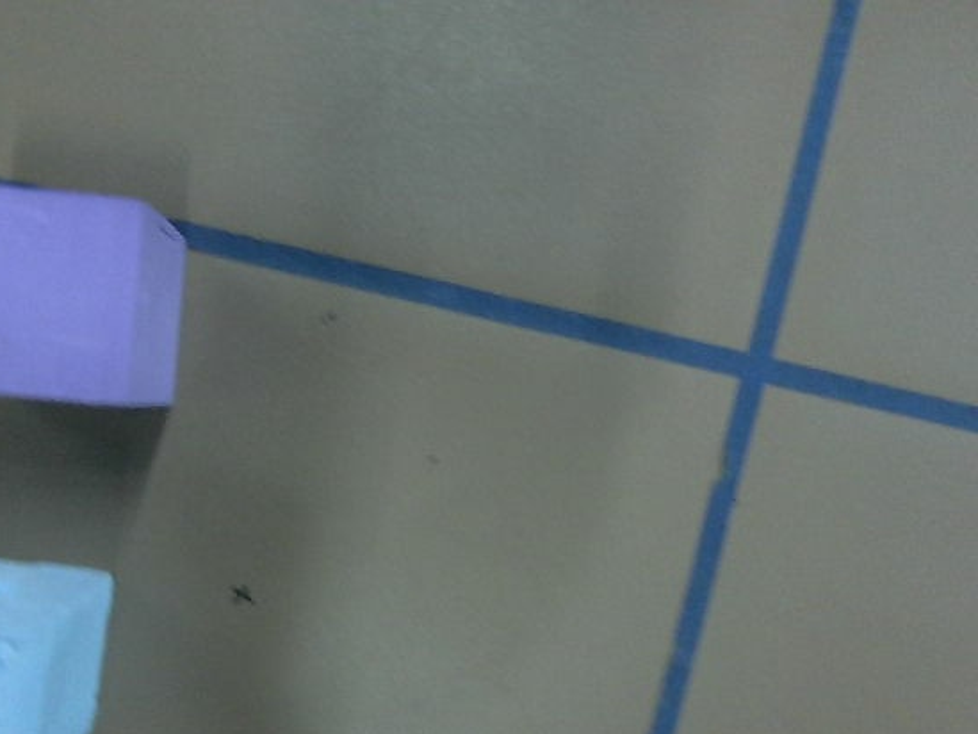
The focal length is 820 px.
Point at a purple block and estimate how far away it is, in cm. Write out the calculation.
Position in the image: (48, 285)
Edge pixels: (42, 397), (60, 193)
Span in the image = sqrt((60 - 42)^2 + (397 - 193)^2) = 205 px
True span: about 5.8 cm
Distance from the camera = focal length * true span / span in the image = 820 * 5.8 / 205 = 23.2 cm
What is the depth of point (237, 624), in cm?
30.1
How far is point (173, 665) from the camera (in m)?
0.300
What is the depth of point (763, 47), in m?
0.305
